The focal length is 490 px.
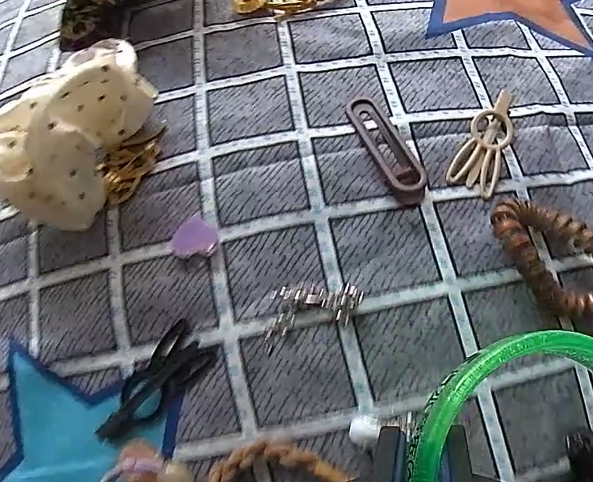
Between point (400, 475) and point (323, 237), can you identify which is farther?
point (323, 237)

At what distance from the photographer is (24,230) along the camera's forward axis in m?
0.203

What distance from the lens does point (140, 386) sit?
17.3 centimetres

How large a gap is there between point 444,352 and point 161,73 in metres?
0.186

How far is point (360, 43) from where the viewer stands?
228 millimetres

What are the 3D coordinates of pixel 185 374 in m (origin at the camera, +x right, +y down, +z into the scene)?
(-0.042, 0.047, 0.173)

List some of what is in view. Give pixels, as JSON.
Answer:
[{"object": "green bangle", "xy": [546, 356]}]

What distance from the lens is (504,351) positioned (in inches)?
4.32

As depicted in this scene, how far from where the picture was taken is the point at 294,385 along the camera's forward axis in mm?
169

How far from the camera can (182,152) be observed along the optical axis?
209 millimetres

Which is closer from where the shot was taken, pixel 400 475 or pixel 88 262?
pixel 400 475

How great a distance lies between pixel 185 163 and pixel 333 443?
12.9 cm

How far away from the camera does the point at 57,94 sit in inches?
6.33

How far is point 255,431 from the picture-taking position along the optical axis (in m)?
0.164

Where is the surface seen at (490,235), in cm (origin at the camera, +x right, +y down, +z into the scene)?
(7.7, -0.3, 18.5)

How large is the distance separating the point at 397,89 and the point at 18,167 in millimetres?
166

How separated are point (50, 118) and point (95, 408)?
0.108 meters
